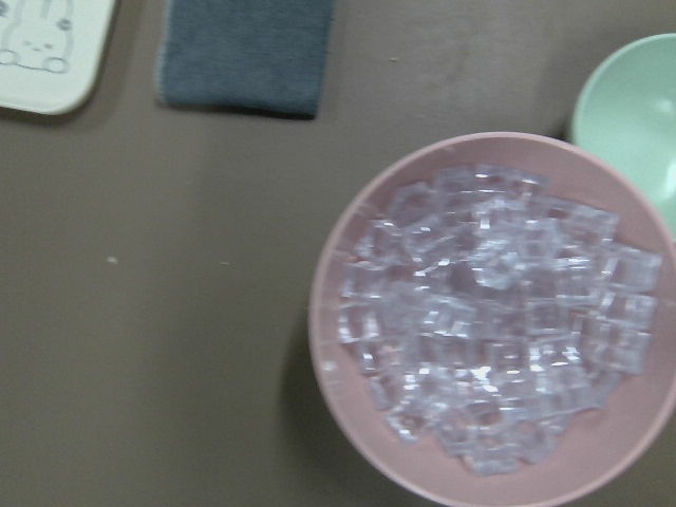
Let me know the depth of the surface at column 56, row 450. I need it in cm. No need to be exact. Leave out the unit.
35
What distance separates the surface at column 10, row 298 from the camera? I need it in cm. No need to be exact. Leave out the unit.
36
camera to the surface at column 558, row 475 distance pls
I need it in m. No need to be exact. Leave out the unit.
0.27
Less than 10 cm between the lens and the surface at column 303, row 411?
No.
